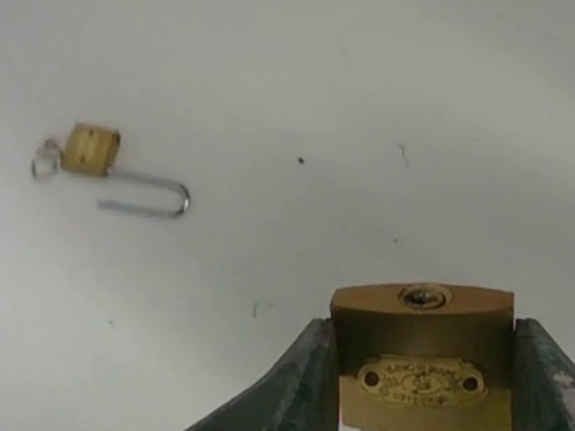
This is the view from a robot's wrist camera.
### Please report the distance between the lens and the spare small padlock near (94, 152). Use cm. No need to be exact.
48 cm

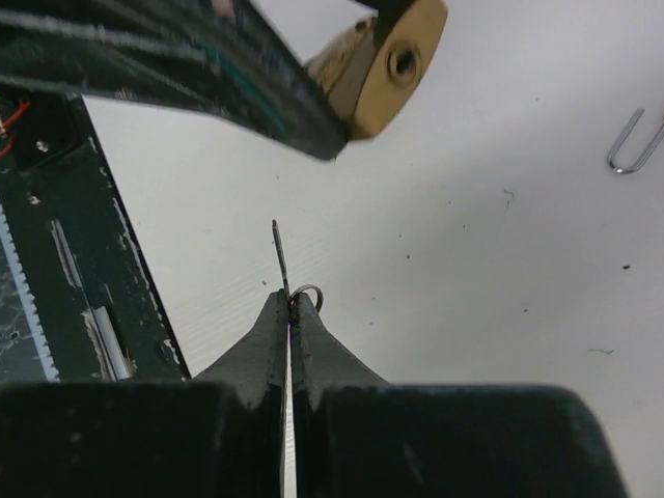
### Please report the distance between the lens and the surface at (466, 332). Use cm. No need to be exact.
36 cm

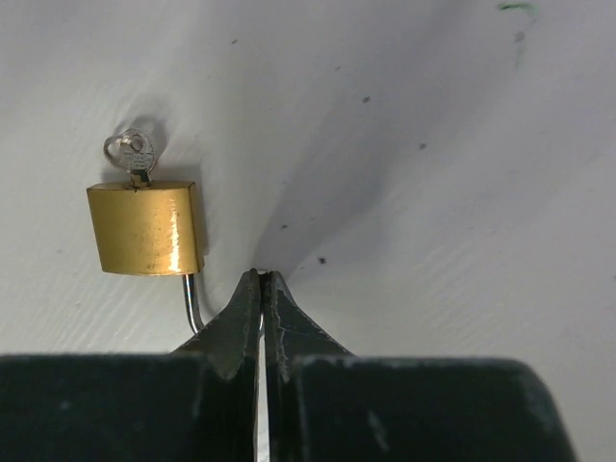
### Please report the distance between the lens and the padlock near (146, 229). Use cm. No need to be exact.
13 cm

